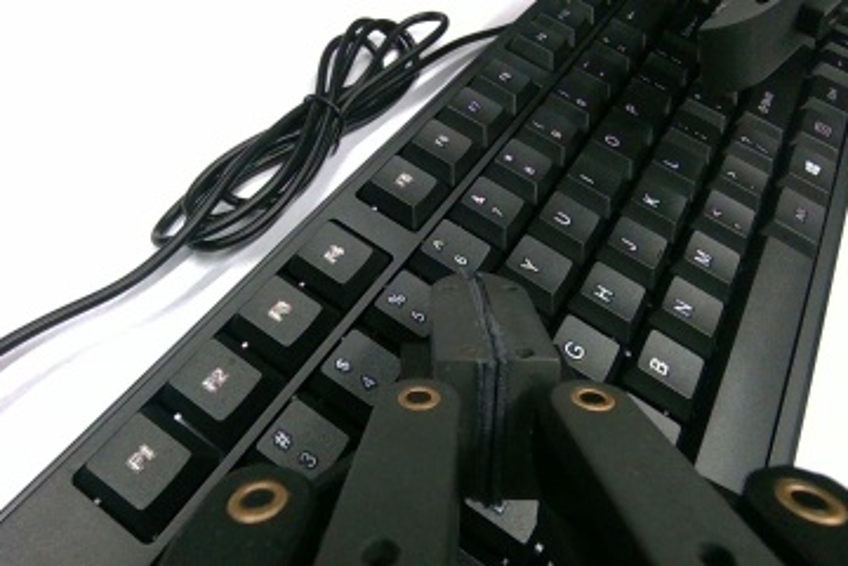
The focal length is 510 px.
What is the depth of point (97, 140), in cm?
15.8
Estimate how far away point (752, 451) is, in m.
0.11
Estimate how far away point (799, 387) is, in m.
0.13
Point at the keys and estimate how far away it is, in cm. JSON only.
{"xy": [540, 267], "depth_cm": 12.8}
